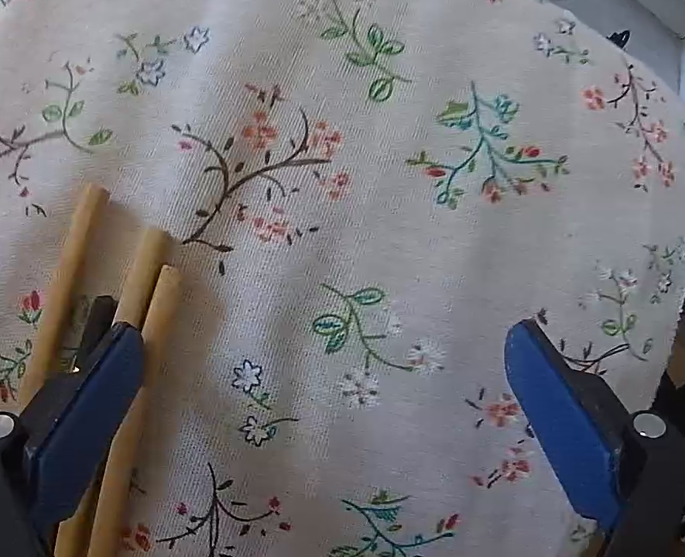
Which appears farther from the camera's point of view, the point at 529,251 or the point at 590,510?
the point at 529,251

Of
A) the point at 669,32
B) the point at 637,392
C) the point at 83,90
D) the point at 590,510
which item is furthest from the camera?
the point at 669,32

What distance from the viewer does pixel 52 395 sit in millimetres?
81

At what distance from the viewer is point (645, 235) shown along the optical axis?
6.09 inches

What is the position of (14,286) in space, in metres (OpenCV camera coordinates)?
(-0.097, 0.006, 0.118)

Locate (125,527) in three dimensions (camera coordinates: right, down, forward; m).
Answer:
(-0.062, 0.076, 0.117)

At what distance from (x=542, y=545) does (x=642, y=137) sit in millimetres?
158

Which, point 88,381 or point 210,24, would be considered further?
point 210,24

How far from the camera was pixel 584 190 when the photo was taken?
15.3cm

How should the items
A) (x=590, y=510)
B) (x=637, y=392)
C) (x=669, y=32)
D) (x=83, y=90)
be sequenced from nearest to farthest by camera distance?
(x=590, y=510), (x=83, y=90), (x=637, y=392), (x=669, y=32)

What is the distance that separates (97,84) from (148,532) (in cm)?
13.9

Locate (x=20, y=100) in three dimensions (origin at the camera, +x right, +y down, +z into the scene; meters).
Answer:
(-0.107, -0.054, 0.123)

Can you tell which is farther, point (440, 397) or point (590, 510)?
point (440, 397)

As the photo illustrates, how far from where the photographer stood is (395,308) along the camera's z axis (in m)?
0.138

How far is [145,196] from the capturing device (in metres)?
0.128

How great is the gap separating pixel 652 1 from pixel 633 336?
2.094ft

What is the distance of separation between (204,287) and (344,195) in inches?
1.91

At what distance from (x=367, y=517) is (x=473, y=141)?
0.400 feet

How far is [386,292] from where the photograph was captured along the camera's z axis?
0.454ft

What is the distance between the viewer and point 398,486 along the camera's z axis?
5.17 inches

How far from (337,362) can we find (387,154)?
65 mm

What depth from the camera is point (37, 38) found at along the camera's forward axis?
12.6cm

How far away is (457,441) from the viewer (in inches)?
5.34
